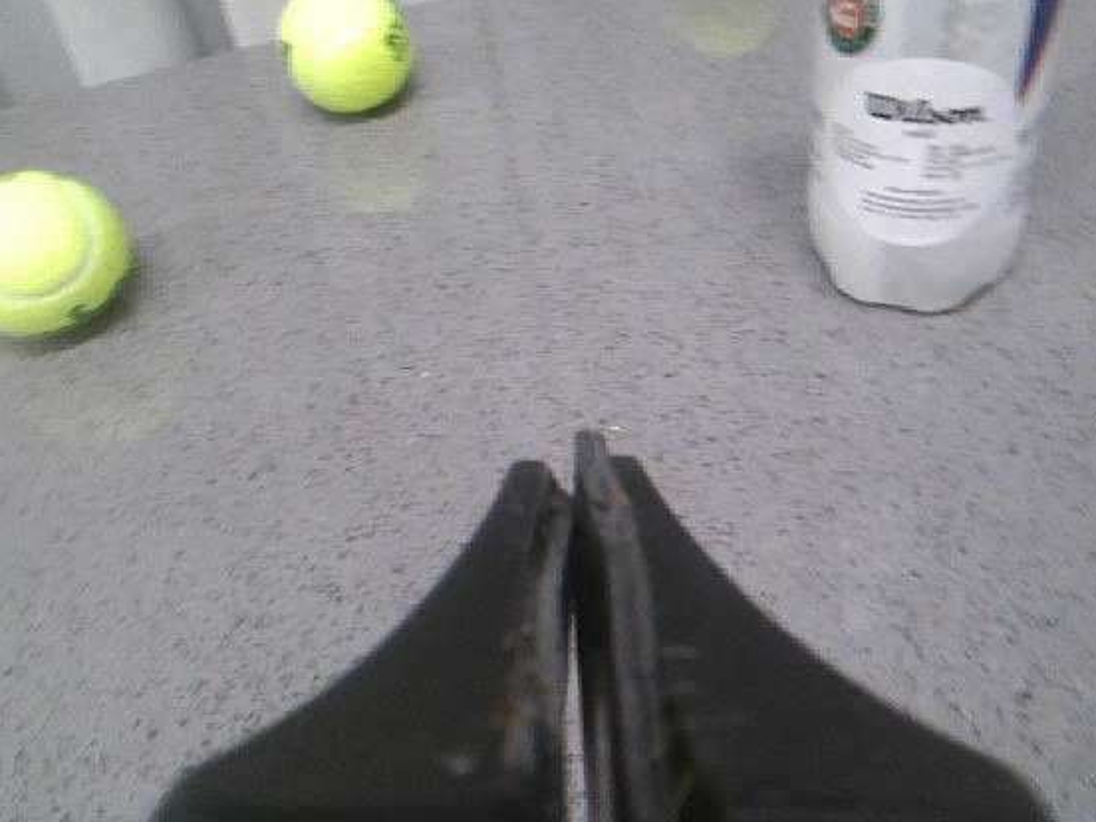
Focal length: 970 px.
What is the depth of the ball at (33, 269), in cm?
36.9
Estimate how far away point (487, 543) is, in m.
0.097
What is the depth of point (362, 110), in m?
0.506
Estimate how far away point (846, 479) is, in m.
0.297
